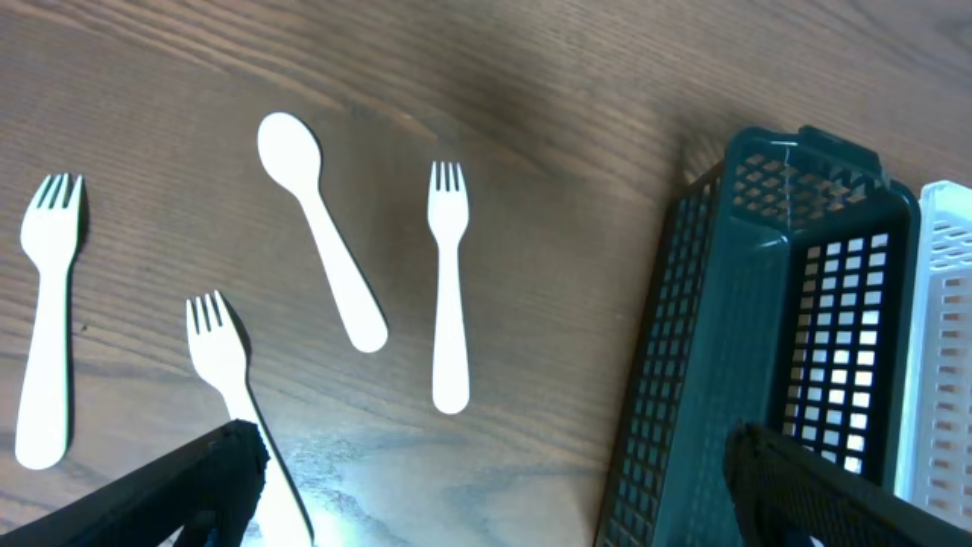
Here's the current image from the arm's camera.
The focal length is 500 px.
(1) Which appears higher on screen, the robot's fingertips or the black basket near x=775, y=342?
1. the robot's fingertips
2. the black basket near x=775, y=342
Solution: 2. the black basket near x=775, y=342
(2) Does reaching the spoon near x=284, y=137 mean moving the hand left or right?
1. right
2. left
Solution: 2. left
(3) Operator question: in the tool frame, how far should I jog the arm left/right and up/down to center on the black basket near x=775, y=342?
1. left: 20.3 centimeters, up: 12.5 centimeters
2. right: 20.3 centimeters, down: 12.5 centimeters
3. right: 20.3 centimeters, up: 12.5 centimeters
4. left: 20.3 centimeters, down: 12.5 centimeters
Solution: 2. right: 20.3 centimeters, down: 12.5 centimeters
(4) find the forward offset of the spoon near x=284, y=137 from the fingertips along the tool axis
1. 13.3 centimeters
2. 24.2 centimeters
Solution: 2. 24.2 centimeters
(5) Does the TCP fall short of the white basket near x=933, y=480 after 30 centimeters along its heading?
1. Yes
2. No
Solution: 2. No
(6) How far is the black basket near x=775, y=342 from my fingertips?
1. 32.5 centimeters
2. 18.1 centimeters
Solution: 1. 32.5 centimeters
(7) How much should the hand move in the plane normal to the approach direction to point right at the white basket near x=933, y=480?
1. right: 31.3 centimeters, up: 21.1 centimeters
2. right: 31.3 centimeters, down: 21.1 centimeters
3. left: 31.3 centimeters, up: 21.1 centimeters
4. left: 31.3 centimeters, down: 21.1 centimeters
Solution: 2. right: 31.3 centimeters, down: 21.1 centimeters
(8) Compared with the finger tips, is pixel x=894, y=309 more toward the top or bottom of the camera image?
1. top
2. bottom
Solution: 1. top
